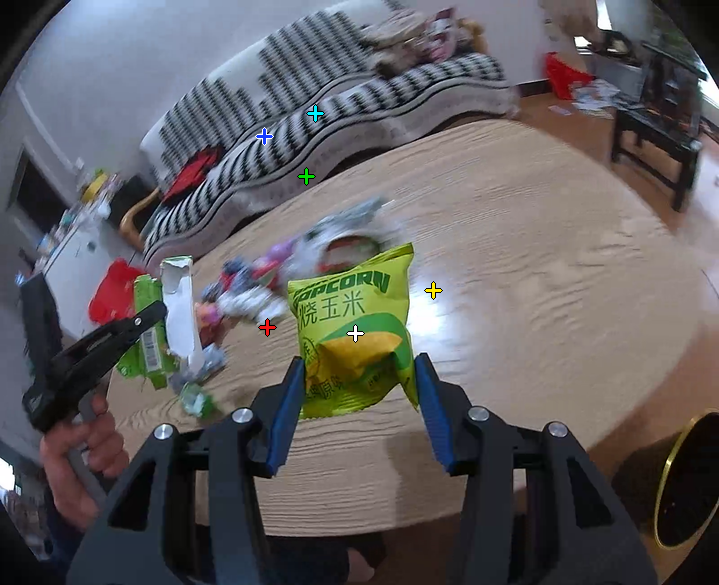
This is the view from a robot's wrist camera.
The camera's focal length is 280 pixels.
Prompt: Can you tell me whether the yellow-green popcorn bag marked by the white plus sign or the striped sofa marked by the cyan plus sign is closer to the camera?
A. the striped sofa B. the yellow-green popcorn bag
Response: B

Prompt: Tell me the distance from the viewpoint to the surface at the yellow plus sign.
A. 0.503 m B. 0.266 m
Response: B

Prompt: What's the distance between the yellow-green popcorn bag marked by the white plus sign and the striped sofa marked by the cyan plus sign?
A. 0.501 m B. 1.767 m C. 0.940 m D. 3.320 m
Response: C

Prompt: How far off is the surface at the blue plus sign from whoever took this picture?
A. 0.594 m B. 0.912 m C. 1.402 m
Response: B

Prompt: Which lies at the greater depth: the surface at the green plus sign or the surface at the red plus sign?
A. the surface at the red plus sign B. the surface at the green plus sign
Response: B

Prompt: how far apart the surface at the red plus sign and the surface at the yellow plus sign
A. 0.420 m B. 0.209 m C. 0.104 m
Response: B

